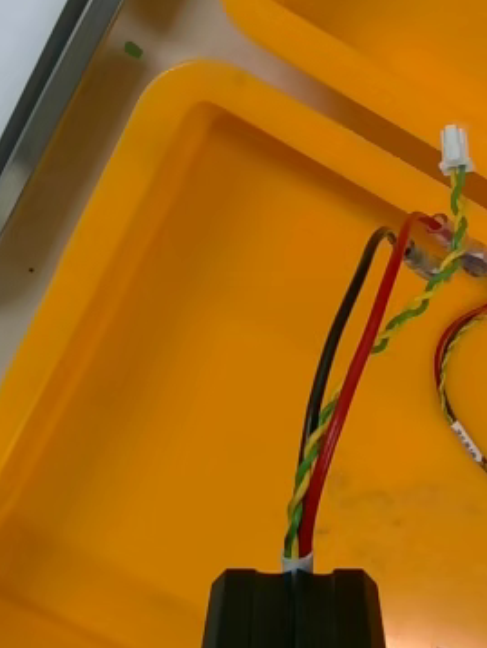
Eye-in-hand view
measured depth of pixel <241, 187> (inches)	12
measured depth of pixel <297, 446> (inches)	14
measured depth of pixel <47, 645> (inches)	15
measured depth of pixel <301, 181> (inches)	12
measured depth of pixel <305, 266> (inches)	13
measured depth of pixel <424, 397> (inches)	13
